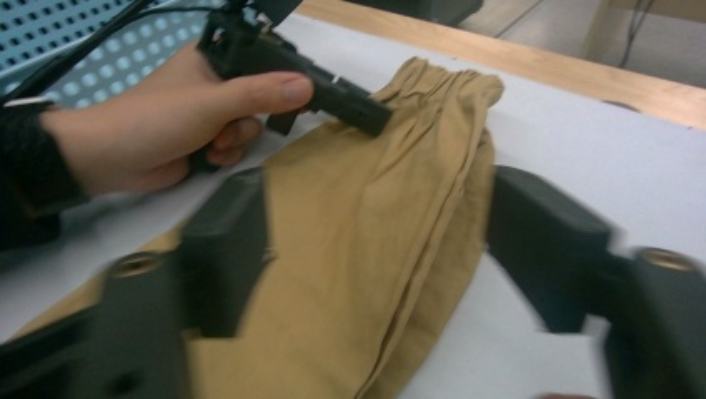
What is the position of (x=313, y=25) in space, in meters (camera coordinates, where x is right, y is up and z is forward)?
(-0.048, 0.217, 0.450)

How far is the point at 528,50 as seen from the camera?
0.408 meters

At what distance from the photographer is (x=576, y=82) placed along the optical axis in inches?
14.17

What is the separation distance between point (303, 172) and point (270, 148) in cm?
5.7

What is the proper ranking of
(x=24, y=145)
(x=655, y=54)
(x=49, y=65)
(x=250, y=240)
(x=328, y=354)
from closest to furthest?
(x=250, y=240), (x=328, y=354), (x=24, y=145), (x=49, y=65), (x=655, y=54)

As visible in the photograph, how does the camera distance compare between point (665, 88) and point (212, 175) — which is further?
point (665, 88)

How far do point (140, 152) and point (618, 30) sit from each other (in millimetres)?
1797

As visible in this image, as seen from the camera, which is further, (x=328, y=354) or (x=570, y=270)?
(x=328, y=354)

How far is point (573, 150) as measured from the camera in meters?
0.269

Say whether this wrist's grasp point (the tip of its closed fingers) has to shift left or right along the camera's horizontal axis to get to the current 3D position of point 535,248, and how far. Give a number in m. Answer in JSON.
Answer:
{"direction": "right", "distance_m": 0.034}

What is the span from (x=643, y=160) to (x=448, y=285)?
0.183m

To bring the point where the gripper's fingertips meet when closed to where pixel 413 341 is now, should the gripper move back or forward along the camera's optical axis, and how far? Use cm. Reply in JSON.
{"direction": "forward", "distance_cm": 6.8}

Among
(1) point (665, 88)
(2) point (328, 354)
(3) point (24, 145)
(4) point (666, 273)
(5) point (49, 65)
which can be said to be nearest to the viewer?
(4) point (666, 273)

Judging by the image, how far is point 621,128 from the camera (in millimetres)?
281

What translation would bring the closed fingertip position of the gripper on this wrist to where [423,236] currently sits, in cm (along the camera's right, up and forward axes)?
(2.6, -1.2, 6.5)

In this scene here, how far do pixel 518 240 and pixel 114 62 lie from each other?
0.339m

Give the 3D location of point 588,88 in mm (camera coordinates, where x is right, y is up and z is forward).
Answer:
(230, 108, 350)

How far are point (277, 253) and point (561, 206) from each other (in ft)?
0.539

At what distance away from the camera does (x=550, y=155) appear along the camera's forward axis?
0.268 meters

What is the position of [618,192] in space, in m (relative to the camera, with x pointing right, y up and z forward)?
(0.178, 0.005, 0.240)

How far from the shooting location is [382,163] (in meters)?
0.246

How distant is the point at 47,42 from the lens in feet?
1.345

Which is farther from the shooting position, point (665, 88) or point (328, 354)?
point (665, 88)

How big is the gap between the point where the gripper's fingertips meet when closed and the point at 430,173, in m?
0.103

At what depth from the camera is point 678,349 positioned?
49 mm

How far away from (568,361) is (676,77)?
1848mm

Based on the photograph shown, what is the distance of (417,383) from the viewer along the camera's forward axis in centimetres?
17.4
